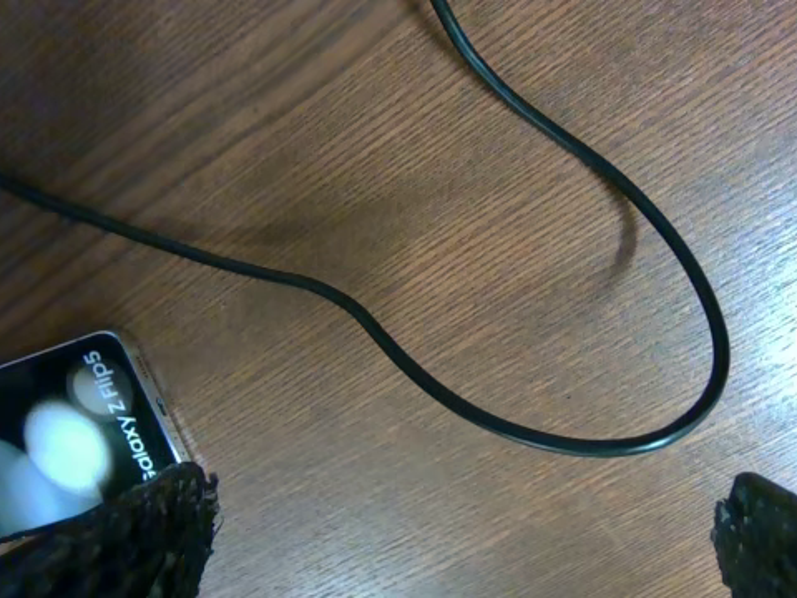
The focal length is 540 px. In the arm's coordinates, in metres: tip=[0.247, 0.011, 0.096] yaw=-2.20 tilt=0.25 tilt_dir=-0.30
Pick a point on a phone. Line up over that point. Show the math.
Phone: pixel (62, 434)
Spot straight below the gripper: (497, 338)
Error right in the picture ~ -0.174 m
Error up in the picture ~ -0.044 m
Picture right, in the arm's axes = (cos(yaw), sin(yaw)) = (cos(-2.20), sin(-2.20)) = (-0.589, -0.808)
Picture up, in the arm's axes = (-sin(yaw), cos(yaw)) = (0.808, -0.589)
Move = error right * picture right + error up * picture up = -0.174 * (-0.589, -0.808) + (-0.044) * (0.808, -0.589) = (0.067, 0.167) m
New position = tip + move = (0.247, 0.011) + (0.067, 0.167) = (0.314, 0.178) m
Length of the move = sqrt(0.067**2 + 0.167**2) = 0.180 m
Lined up to begin with (within 0.02 m)? 0.180 >= 0.02, so no
